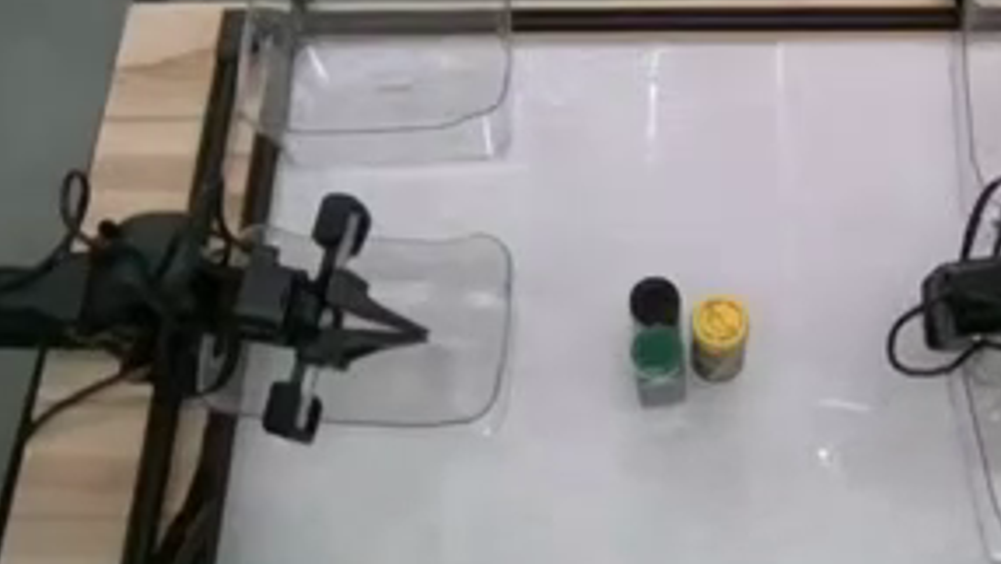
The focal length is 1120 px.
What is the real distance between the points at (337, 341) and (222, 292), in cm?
9.7
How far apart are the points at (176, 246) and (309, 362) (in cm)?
13.3
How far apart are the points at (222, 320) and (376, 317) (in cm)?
11.7
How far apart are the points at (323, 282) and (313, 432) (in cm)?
11.7
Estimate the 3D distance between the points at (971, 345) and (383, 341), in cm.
45.4
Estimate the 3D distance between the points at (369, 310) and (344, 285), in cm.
2.6
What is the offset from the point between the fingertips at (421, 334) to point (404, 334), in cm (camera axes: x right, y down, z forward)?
-1.2, -0.1, -0.6
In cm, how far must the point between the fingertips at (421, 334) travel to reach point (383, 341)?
2.9
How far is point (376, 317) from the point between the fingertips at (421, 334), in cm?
3.7
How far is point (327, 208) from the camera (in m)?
0.86
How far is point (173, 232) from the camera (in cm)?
79.0
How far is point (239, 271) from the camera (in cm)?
85.2
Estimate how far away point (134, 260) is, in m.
0.78
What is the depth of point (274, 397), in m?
0.82
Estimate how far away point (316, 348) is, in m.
0.83
